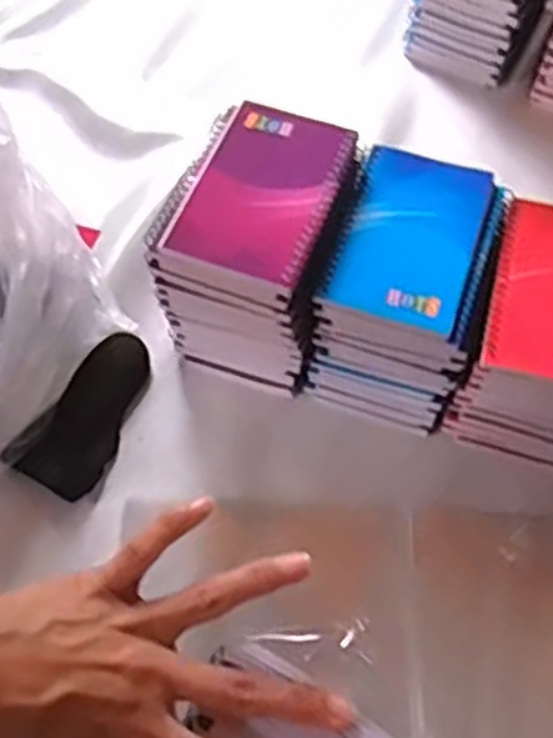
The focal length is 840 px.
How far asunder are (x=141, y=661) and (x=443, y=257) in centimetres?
29.2

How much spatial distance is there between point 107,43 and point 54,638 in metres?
0.565

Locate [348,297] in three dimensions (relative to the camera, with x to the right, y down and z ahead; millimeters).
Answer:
(42, -42, 492)

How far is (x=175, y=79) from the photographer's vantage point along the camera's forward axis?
0.730m

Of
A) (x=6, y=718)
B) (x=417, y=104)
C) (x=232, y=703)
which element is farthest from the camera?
(x=417, y=104)

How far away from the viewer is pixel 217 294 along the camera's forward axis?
493 millimetres

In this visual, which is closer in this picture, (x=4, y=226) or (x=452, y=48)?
(x=4, y=226)

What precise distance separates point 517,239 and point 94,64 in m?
0.417

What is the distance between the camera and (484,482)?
578 mm

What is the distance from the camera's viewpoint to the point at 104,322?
0.582m

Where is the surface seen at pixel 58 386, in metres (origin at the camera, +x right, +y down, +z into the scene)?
(-0.144, 0.011, 0.550)

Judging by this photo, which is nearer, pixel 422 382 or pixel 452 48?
pixel 422 382

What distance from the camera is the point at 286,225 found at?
0.486m

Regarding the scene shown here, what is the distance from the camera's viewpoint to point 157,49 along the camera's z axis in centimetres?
74.1

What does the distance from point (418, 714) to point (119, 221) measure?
39.9cm

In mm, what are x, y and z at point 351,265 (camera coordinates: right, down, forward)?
(44, -62, 501)

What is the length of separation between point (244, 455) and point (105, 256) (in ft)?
0.612

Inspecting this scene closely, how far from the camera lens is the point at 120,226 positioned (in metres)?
0.637

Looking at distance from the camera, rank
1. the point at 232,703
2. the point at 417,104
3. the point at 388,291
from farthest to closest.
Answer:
the point at 417,104 > the point at 388,291 > the point at 232,703

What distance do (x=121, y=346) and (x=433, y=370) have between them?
0.212m

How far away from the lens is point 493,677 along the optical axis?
496 millimetres

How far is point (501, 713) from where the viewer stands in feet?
1.602
